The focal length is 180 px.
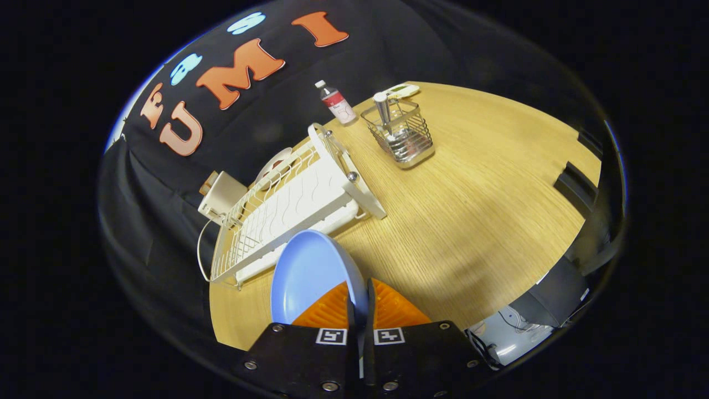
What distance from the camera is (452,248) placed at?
0.519 feet

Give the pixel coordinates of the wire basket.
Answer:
[407, 138]

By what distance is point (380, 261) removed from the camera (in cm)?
18.9

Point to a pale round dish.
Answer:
(276, 160)

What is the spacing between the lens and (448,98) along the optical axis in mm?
330

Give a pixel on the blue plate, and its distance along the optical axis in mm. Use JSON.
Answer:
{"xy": [307, 277], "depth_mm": 202}

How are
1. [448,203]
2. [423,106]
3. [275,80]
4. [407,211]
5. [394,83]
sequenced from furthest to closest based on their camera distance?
[394,83] → [275,80] → [423,106] → [407,211] → [448,203]

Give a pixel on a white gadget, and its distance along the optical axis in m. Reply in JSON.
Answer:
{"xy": [399, 90], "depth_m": 0.443}

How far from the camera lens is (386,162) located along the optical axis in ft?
0.997

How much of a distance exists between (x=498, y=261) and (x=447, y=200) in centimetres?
10.3

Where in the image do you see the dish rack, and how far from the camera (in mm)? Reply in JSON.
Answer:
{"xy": [287, 213], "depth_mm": 348}

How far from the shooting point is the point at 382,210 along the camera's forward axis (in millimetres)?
218

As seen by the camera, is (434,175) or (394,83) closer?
(434,175)

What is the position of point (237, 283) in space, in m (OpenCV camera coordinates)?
(-0.270, 0.196, 0.303)

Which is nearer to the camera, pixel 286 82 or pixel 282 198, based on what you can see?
pixel 282 198

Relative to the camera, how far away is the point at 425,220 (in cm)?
19.7

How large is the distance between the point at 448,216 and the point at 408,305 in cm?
12.7

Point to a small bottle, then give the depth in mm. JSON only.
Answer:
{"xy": [336, 102], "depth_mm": 403}

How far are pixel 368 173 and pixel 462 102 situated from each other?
0.301 metres

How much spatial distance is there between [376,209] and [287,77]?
0.699 metres

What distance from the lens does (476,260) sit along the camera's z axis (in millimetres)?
137

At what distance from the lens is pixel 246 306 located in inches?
10.35

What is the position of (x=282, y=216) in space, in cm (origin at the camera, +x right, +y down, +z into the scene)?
(-15.6, 2.4, 35.1)
